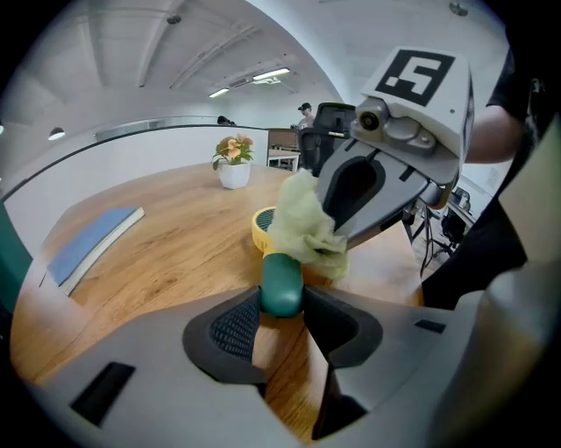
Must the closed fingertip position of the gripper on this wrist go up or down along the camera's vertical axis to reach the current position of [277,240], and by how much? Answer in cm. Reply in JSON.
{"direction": "up", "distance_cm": 3.7}

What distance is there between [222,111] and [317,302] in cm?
662.2

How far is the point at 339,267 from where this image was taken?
0.356ft

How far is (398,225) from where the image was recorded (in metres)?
0.285

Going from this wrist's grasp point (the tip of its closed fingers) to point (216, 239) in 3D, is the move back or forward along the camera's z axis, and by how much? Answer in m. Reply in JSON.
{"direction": "forward", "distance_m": 0.070}

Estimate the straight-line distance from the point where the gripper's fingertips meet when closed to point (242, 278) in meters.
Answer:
0.055

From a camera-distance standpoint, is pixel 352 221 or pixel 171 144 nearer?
pixel 352 221

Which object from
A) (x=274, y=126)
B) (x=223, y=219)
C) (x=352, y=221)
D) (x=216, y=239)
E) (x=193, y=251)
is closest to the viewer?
(x=352, y=221)

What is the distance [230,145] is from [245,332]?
0.365m

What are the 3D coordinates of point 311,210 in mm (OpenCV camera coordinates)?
(23, -10, 96)

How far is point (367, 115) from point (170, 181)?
57.9cm

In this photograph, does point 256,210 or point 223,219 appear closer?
point 223,219

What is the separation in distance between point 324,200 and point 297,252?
2.18 inches

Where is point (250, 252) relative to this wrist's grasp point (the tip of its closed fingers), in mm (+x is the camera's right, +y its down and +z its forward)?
(-47, -16, 57)

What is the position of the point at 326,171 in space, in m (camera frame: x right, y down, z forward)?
(0.049, -0.055, 0.132)

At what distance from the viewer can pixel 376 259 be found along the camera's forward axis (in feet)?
0.581

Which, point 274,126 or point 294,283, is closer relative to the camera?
point 294,283

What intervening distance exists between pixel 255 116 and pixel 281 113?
3.317ft

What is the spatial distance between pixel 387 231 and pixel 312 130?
32.02 inches

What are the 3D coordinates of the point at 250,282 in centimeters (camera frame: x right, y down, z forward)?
(-3.2, 6.2, 13.2)

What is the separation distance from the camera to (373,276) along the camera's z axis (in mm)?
149

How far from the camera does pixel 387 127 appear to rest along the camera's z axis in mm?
73

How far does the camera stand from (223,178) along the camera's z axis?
1.114ft

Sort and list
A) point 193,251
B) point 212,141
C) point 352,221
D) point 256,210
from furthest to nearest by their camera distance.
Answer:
point 212,141, point 256,210, point 193,251, point 352,221

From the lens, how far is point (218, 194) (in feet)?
1.041

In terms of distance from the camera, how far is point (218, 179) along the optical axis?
426 mm

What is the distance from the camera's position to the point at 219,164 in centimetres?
31.3
